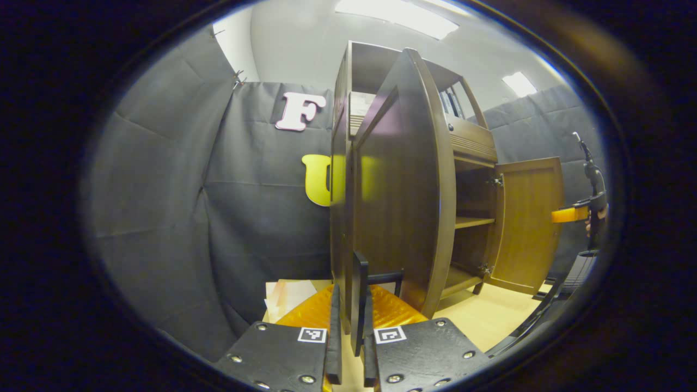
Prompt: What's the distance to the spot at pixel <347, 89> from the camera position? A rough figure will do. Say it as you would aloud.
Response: forty-one centimetres

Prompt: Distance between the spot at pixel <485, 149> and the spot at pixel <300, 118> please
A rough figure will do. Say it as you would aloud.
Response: one hundred two centimetres

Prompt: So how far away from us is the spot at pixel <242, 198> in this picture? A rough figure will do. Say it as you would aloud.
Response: seventy-nine centimetres

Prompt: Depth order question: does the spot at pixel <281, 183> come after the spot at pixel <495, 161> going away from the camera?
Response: yes

